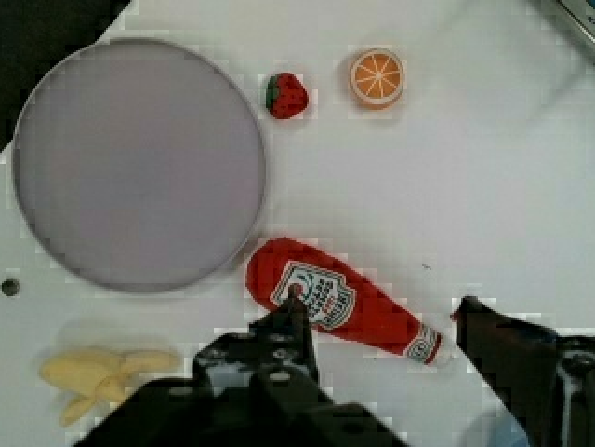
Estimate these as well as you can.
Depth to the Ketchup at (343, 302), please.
approximately 21.0 in

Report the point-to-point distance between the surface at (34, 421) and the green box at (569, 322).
I don't see the green box anywhere in the frame.

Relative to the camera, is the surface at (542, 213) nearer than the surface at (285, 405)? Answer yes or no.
no

